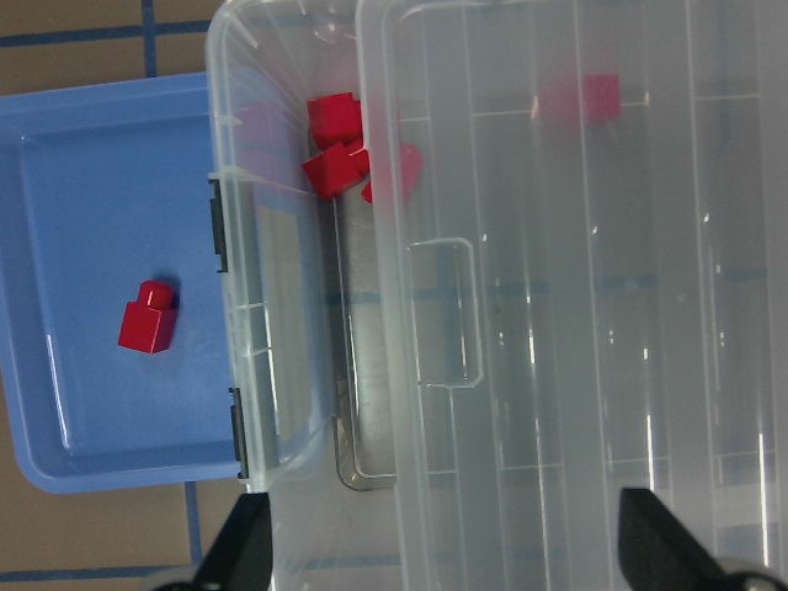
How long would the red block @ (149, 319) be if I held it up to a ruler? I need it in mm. 59
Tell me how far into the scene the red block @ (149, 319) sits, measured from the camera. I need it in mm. 470
